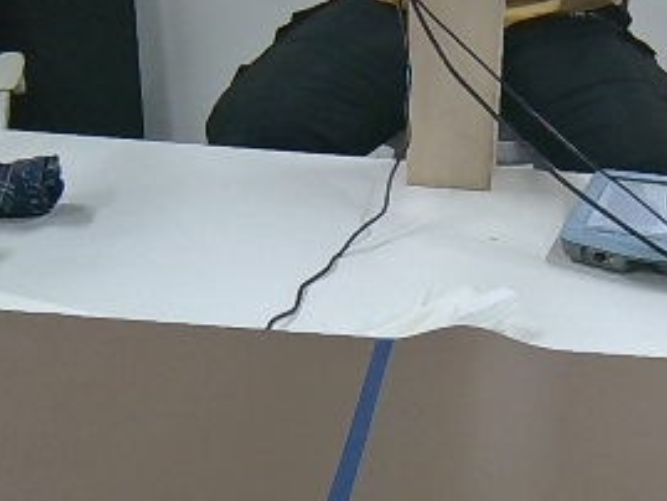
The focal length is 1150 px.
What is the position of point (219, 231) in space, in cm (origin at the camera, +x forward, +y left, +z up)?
(113.1, 10.6, 1.6)

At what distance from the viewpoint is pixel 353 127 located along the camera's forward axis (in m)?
1.480

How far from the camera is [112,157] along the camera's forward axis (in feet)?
4.399

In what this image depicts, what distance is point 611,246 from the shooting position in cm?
103.4

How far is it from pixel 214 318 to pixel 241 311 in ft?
0.086

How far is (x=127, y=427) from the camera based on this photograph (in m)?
0.582

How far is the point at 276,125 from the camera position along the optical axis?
1.443 meters

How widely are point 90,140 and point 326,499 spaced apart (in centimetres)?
95.0

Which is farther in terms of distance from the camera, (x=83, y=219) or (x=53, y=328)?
(x=83, y=219)

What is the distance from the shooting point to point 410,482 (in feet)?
1.737

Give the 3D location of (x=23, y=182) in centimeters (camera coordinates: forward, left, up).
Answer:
(113.5, 28.1, 5.9)

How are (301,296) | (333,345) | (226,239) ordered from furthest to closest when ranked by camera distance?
(226,239) → (301,296) → (333,345)

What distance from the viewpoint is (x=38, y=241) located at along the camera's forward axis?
1.097 m

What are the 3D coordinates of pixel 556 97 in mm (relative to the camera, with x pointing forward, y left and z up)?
(1494, -287, 197)

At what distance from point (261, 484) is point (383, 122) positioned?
1.011 metres

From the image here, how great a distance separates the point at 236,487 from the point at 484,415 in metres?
0.136

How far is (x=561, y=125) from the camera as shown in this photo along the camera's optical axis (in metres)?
1.476

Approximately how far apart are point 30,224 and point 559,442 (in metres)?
0.705

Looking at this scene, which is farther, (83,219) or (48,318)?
(83,219)

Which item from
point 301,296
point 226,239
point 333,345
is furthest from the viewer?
point 226,239

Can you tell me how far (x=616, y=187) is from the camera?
3.828 ft

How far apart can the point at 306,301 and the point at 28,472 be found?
45.2 cm
